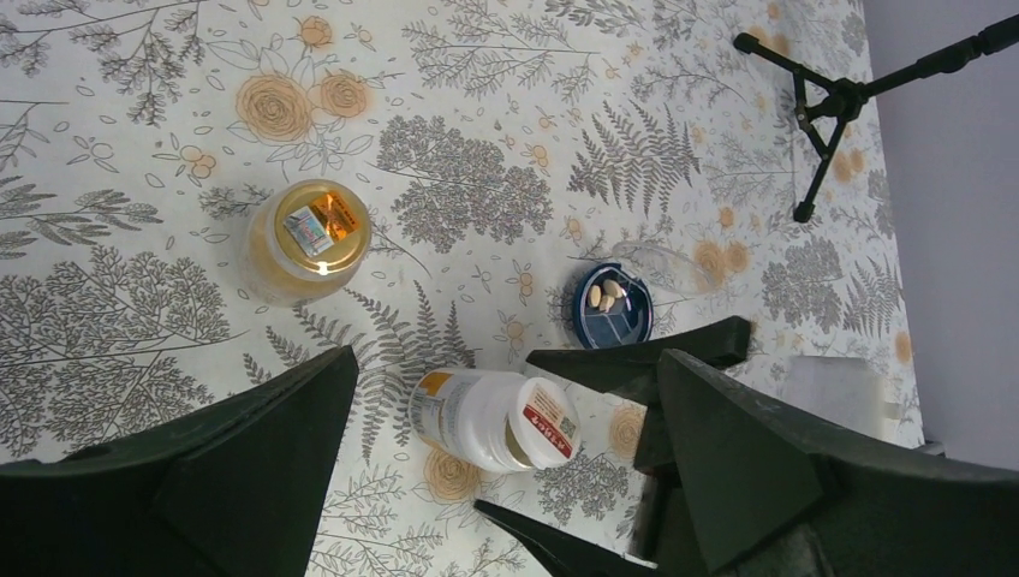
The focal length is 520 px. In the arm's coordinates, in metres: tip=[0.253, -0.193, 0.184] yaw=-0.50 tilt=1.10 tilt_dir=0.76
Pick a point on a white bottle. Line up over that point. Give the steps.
White bottle: at (493, 415)
Spot straight below the gripper: (351, 361)
Offset right in the picture ≈ 0.038 m
Offset up in the picture ≈ -0.024 m
Picture right, in the arm's axes = (cos(yaw), sin(yaw)) = (cos(-0.50), sin(-0.50)) = (0.878, -0.479)
Picture up, in the arm's axes = (-sin(yaw), cos(yaw)) = (0.479, 0.878)
Move = offset right × picture right + offset up × picture up = 0.038 × (0.878, -0.479) + (-0.024) × (0.479, 0.878) = (0.022, -0.039) m
New position = tip + move = (0.253, -0.193) + (0.022, -0.039) = (0.275, -0.232) m
Distance to move = √(0.022² + (-0.039)²) = 0.045 m
Lined up already (within 0.02 m)? 0.045 ≥ 0.02, so no
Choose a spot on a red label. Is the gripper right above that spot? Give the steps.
Red label: at (536, 417)
Spot straight below the gripper: (351, 361)
Offset right in the picture ≈ 0.052 m
Offset up in the picture ≈ -0.024 m
Picture right, in the arm's axes = (cos(yaw), sin(yaw)) = (cos(-0.50), sin(-0.50)) = (0.878, -0.479)
Picture up, in the arm's axes = (-sin(yaw), cos(yaw)) = (0.479, 0.878)
Move = offset right × picture right + offset up × picture up = 0.052 × (0.878, -0.479) + (-0.024) × (0.479, 0.878) = (0.034, -0.046) m
New position = tip + move = (0.253, -0.193) + (0.034, -0.046) = (0.287, -0.239) m
Distance to move = √(0.034² + (-0.046)²) = 0.057 m
Lined up (within 0.02 m)? 0.057 ≥ 0.02, so no
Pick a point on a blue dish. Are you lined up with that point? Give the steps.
Blue dish: at (617, 327)
Spot straight below the gripper: (351, 361)
Offset right in the picture ≈ 0.194 m
Offset up in the picture ≈ 0.026 m
Picture right, in the arm's axes = (cos(yaw), sin(yaw)) = (cos(-0.50), sin(-0.50)) = (0.878, -0.479)
Picture up, in the arm's axes = (-sin(yaw), cos(yaw)) = (0.479, 0.878)
Move = offset right × picture right + offset up × picture up = 0.194 × (0.878, -0.479) + 0.026 × (0.479, 0.878) = (0.183, -0.070) m
New position = tip + move = (0.253, -0.193) + (0.183, -0.070) = (0.436, -0.263) m
Distance to move = √(0.183² + (-0.070)²) = 0.196 m
Lined up (within 0.02 m)? 0.196 ≥ 0.02, so no
